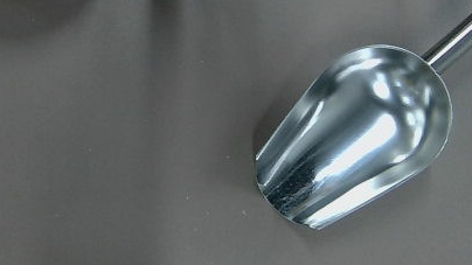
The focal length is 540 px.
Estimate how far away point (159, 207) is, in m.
0.410
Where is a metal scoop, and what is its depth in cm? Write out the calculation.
Pixel: (369, 126)
Edge pixels: (358, 49), (447, 138)
Size in pixels = √((447 − 358)² + (138 − 49)²) = 126 px
True size ≈ 8.7 cm
Depth = focal length × true size / size in pixels = 540 × 8.7 / 126 = 37.3 cm
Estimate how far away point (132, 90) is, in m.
0.427
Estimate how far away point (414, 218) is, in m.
0.408
